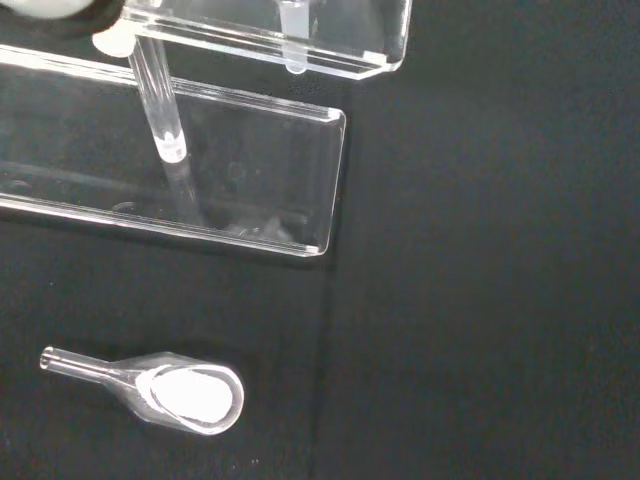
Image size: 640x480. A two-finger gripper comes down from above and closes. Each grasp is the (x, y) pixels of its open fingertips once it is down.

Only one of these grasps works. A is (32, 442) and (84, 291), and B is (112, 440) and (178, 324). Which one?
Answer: B

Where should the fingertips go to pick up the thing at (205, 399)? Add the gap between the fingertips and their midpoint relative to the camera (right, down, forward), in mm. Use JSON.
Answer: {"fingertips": [[144, 438], [178, 340]], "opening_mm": 52, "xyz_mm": [-85, 77, 323]}

